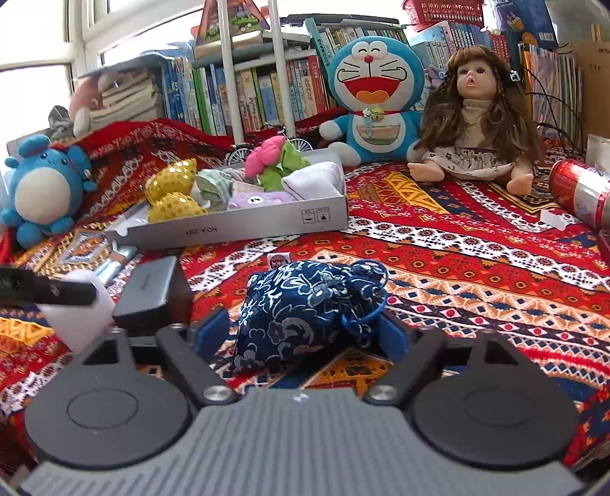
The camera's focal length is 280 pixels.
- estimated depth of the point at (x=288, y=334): 0.125m
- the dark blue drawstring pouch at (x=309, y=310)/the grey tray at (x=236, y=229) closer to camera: The dark blue drawstring pouch
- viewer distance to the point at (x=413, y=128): 0.447m
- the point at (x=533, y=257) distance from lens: 0.185m
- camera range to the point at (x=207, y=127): 0.580m
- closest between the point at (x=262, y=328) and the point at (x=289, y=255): The point at (x=262, y=328)
